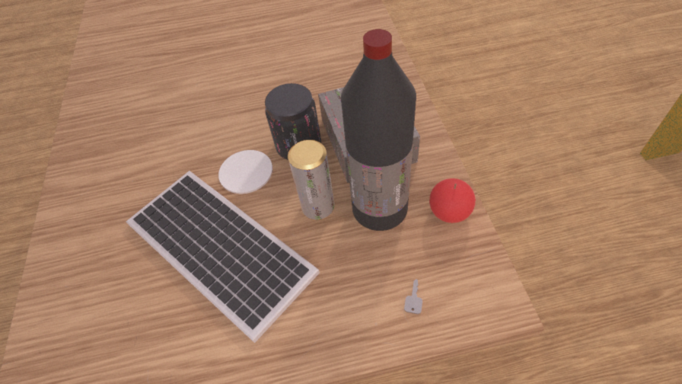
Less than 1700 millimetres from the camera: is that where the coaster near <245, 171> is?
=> Yes.
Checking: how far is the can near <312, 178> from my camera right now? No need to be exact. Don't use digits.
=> Six hundred eighteen millimetres.
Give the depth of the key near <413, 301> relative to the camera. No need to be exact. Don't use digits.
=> Six hundred fifteen millimetres.
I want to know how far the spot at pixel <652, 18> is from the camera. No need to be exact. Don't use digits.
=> Two thousand one hundred eighty-four millimetres.
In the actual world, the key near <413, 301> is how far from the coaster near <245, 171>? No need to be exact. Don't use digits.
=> Three hundred fifty-seven millimetres.
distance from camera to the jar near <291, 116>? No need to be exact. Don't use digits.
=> Six hundred ninety-six millimetres.
